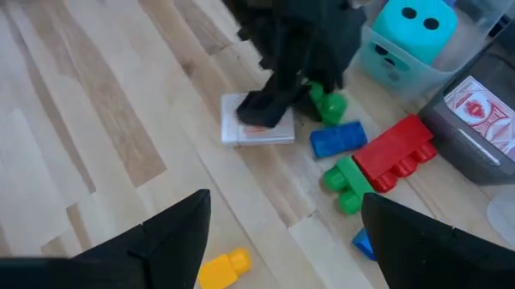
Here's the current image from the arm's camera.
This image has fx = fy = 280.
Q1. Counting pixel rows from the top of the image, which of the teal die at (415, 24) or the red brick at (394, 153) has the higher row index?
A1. The red brick

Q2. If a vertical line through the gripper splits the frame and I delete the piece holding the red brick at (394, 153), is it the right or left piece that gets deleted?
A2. Right

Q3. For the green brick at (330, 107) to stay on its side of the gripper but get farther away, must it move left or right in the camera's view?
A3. Right

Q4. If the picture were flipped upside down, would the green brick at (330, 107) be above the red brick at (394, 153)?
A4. No

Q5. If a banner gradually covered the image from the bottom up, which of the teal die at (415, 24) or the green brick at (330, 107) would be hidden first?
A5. The green brick

